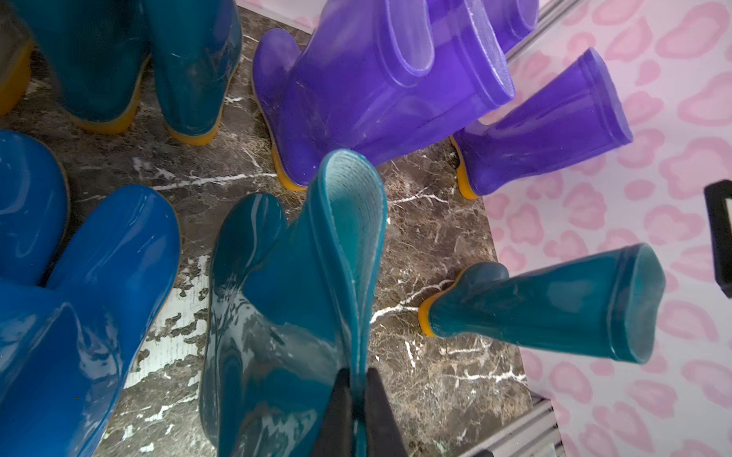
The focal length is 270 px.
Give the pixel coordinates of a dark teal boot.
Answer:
(280, 302)

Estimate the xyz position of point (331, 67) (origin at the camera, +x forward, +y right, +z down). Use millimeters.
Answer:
(243, -32, -136)

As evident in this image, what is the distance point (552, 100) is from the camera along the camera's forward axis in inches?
18.57

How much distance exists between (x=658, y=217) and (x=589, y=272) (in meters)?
0.304

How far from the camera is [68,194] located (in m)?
0.255

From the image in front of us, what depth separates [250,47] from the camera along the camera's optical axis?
0.428 meters

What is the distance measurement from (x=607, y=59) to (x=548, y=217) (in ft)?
0.960

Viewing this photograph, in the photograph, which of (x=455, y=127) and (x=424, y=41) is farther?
(x=455, y=127)

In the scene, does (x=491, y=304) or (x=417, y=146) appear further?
(x=491, y=304)

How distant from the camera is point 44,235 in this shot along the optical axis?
221 millimetres

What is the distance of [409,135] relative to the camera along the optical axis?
30.4cm

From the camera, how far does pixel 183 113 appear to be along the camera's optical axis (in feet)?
0.944

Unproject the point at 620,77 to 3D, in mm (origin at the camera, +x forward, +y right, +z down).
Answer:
(509, 464, -258)

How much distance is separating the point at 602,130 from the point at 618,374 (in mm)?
411

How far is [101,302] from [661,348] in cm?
75.7

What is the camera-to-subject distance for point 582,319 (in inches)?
10.35

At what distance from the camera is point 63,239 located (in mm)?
240

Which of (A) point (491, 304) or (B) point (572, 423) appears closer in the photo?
(A) point (491, 304)
